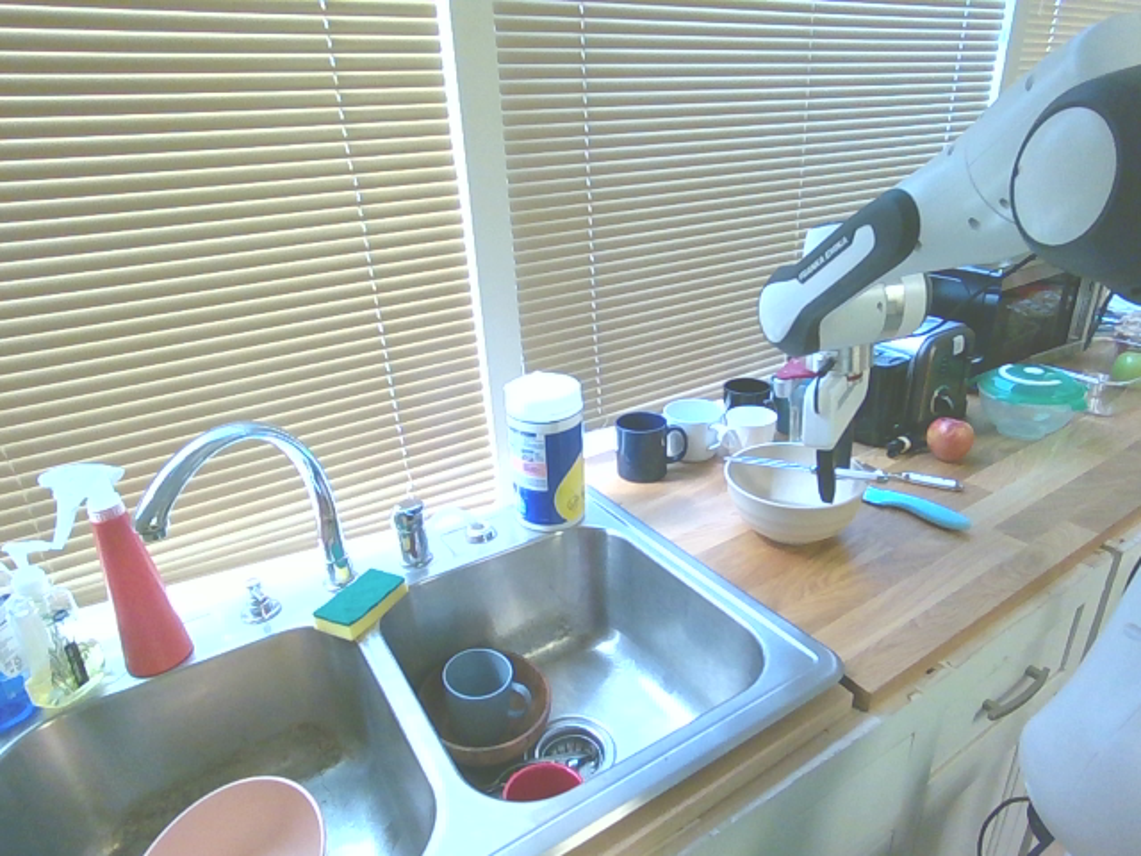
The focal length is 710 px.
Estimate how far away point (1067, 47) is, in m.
0.437
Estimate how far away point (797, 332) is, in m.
0.721
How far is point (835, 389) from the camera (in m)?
0.824
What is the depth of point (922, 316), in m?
0.737
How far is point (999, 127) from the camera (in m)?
0.479
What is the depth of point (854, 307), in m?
0.721
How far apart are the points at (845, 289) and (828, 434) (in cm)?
23.4
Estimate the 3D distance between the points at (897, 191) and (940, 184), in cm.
3.6
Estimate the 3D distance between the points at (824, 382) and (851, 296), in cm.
19.7
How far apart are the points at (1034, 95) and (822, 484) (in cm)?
53.3
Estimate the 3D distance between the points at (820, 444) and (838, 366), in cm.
9.8
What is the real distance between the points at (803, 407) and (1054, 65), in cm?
44.1
